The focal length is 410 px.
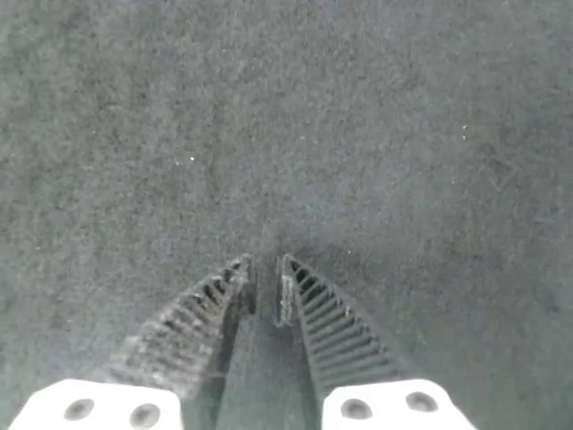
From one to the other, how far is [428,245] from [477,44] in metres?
0.073

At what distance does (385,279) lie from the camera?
13.1 centimetres

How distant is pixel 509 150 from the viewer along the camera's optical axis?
135 millimetres

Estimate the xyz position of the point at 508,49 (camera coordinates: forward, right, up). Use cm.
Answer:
(14.4, 8.0, 5.6)

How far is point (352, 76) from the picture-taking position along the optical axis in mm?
142

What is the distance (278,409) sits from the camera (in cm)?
12.6

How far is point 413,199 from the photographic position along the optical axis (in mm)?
133

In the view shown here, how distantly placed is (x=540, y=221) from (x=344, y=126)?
71mm

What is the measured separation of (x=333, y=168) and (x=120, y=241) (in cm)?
7.4

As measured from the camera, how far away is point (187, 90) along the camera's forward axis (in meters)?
0.137

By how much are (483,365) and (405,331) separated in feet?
0.089

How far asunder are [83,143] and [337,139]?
0.083 meters

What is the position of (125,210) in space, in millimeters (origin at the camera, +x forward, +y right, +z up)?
(130, -50, -1)

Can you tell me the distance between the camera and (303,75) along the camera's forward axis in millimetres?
142

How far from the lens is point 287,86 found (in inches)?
5.53

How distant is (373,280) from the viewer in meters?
0.131

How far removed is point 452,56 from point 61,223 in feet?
0.466

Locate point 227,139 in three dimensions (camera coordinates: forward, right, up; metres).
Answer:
(0.137, -0.018, 0.023)
